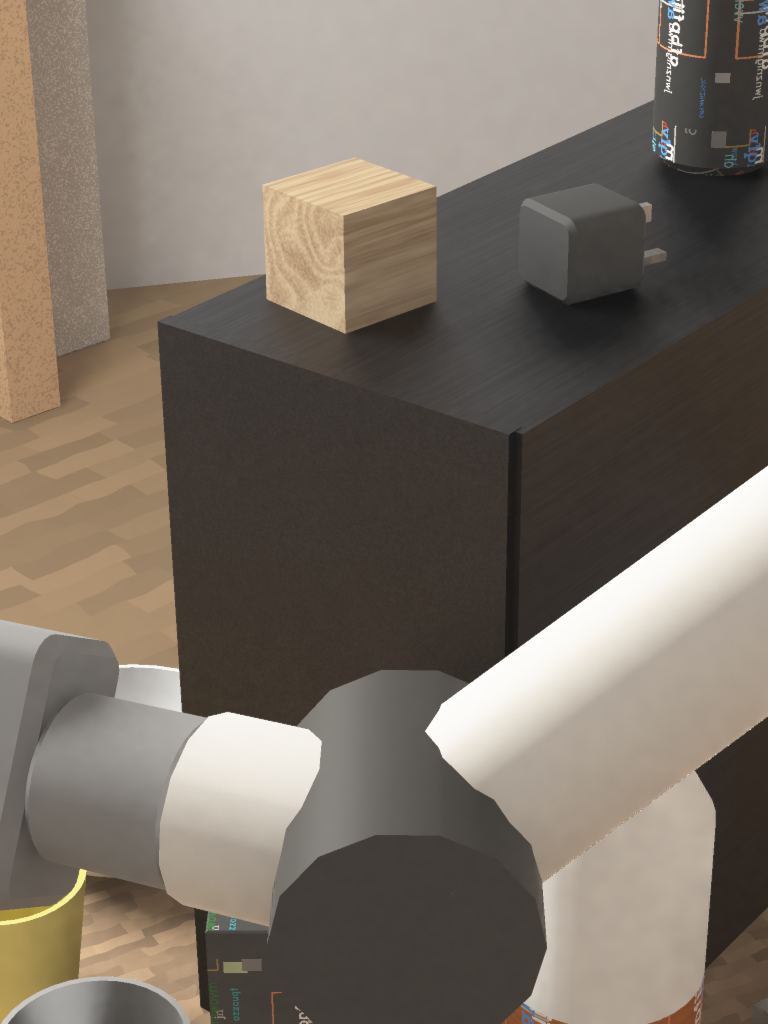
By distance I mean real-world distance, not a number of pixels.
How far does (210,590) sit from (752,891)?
0.371 metres

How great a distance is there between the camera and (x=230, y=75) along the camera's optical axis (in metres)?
3.558

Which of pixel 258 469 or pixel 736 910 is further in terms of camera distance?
pixel 736 910

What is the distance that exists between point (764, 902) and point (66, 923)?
1.263ft

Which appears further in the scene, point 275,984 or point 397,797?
point 275,984

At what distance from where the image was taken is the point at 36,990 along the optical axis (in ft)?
3.567

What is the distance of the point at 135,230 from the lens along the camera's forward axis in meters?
3.639

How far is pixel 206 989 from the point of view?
3.692 ft

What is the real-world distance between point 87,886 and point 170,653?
1413mm

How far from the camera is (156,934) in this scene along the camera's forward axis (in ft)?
3.897

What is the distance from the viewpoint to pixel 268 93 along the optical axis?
141.26 inches

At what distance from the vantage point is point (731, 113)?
109.8 centimetres

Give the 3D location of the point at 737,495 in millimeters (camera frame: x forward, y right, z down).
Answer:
(674, 109, -5)

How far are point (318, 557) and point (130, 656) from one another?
171.3cm

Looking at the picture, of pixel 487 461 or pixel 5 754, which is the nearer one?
pixel 5 754

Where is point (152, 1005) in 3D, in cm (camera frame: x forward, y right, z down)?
(102.4, -10.9, 23.2)

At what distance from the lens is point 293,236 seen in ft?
3.109
